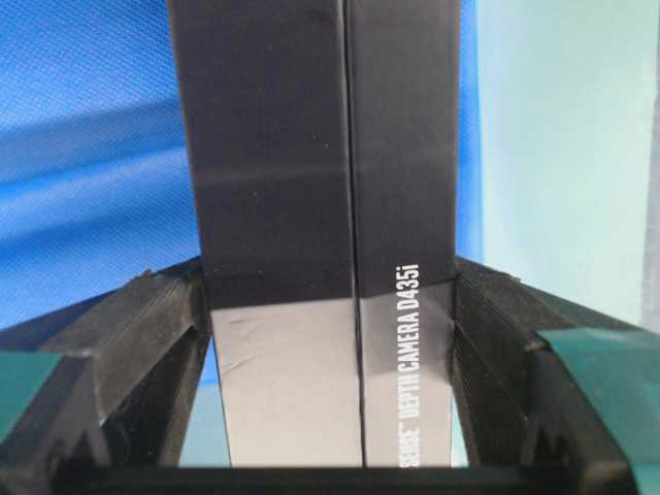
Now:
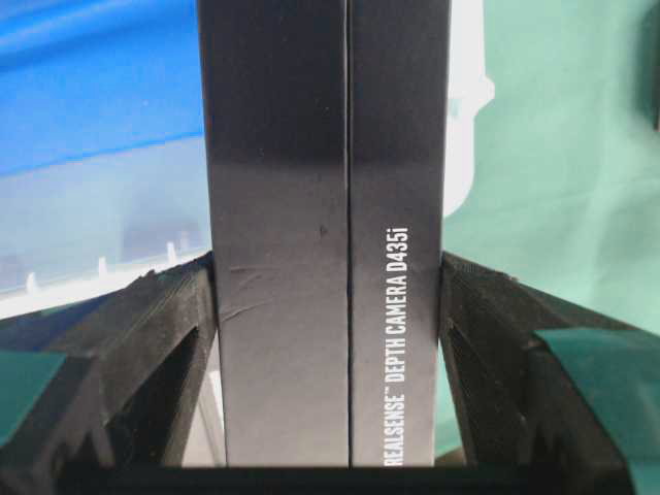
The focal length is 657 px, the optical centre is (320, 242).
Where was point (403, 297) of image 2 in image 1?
moved
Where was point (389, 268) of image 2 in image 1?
moved
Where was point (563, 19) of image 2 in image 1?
out of view
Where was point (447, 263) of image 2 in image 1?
on the gripper
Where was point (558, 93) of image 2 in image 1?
out of view
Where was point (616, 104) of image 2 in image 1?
out of view
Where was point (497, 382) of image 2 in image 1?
on the gripper
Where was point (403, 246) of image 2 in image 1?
moved
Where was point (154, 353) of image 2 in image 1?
on the gripper
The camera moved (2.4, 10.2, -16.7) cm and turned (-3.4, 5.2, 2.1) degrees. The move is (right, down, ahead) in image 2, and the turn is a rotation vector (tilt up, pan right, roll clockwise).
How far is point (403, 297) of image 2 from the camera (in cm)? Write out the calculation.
In image 1: it moved, so can't triangulate
Depth by eye ≈ 16.1 cm
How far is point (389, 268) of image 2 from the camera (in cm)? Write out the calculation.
In image 1: it moved, so can't triangulate
Depth by eye ≈ 15.9 cm
